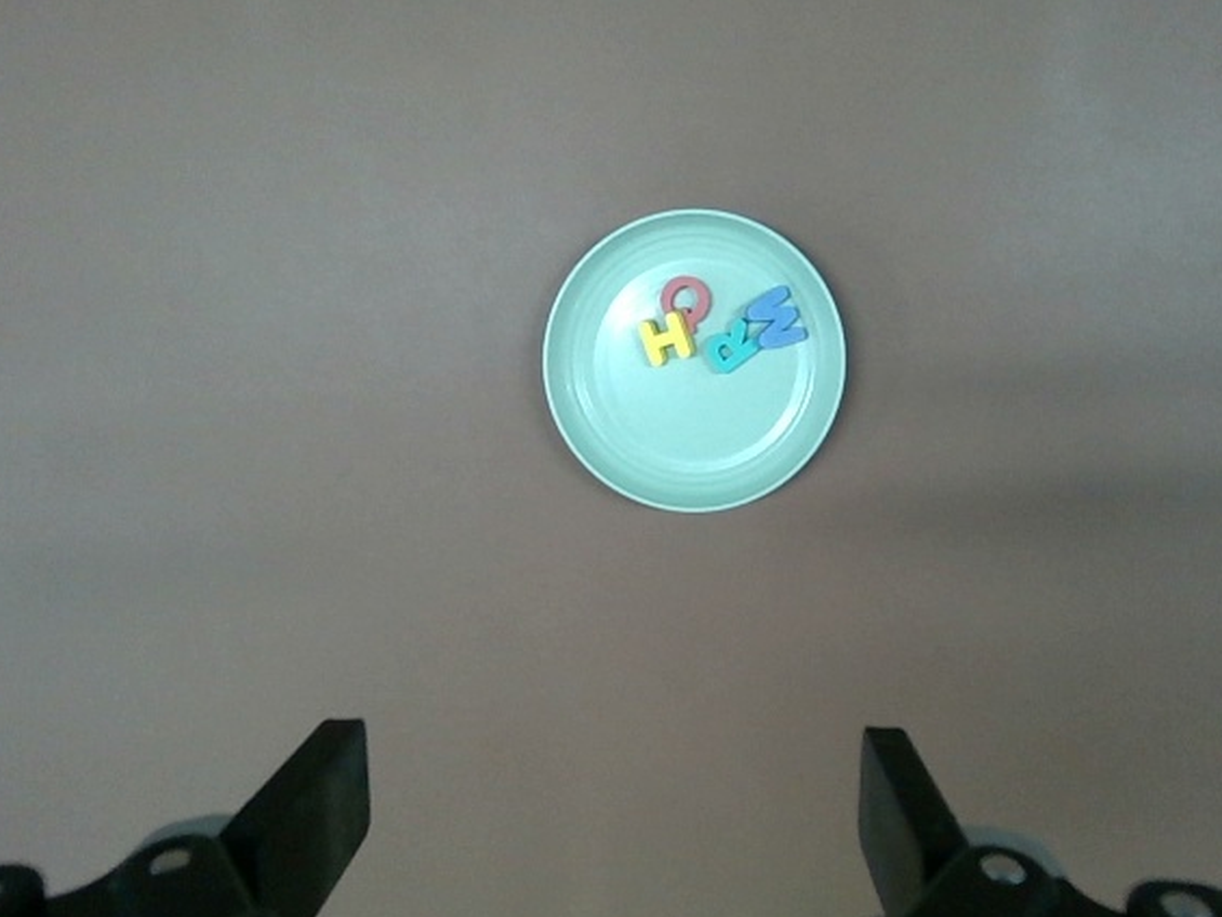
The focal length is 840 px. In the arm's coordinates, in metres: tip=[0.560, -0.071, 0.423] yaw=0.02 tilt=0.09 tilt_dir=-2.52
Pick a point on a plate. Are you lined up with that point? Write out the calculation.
Plate: at (701, 427)
Where the gripper would land: (698, 458)
Error right in the image ≈ 0.002 m
Error up in the image ≈ 0.022 m
Image right, in the arm's axes = (cos(yaw), sin(yaw)) = (cos(0.02), sin(0.02)) = (1.000, 0.020)
Image up, in the arm's axes = (-sin(yaw), cos(yaw)) = (-0.020, 1.000)
Move = error right × image right + error up × image up = 0.002 × (1.000, 0.020) + 0.022 × (-0.020, 1.000) = (0.002, 0.022) m
Goal = tip + move = (0.560, -0.071) + (0.002, 0.022) = (0.562, -0.049) m
Length of the move = √(0.002² + 0.022²) = 0.022 m
Lined up (within 0.02 m)? 0.022 ≥ 0.02, so no
